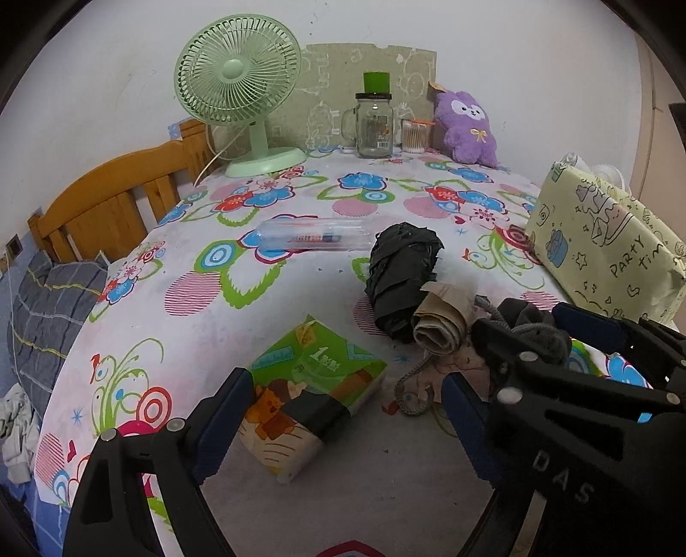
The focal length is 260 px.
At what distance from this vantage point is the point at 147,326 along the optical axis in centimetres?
16.8

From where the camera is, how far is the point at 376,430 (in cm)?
11.6

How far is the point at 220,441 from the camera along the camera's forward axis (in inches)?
2.90

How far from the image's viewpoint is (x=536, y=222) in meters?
0.200

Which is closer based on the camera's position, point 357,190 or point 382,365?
point 382,365

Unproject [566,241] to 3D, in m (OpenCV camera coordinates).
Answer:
(0.188, -0.050, 0.163)

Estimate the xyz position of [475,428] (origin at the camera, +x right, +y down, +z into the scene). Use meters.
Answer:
(0.041, 0.041, 0.070)

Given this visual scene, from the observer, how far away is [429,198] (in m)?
0.312

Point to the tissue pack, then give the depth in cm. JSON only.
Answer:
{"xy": [309, 394], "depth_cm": 10.8}

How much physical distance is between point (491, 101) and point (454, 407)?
30.79 inches

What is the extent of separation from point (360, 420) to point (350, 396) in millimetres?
23

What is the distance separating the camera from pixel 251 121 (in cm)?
35.6

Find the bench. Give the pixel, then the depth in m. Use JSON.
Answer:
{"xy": [300, 266], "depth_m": 0.212}

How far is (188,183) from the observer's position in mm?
564

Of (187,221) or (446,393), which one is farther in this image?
(187,221)

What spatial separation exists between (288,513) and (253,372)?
69 mm

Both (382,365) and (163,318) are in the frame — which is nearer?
(382,365)

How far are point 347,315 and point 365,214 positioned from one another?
148mm

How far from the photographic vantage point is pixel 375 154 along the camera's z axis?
46.6cm
